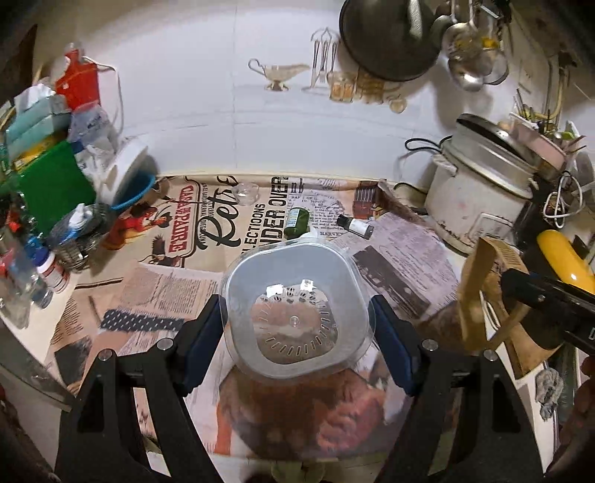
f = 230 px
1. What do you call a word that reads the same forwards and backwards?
It is called a palindrome.
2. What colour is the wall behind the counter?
White
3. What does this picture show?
Two dark gripper arms reach around a clear plastic container on a kitchen counter covered in a newspaper print, with cookware and bottles around it.
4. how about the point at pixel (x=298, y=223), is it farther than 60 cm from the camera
no
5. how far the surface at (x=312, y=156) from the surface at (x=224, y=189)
23.1 cm
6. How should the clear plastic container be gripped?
Gently, by its opposite sides
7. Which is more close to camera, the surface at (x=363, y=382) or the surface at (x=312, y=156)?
the surface at (x=363, y=382)
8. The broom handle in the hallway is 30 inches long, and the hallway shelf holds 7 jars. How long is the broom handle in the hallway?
The broom handle is 30 inches long.
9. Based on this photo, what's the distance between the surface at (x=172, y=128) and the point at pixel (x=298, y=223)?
39.8 cm
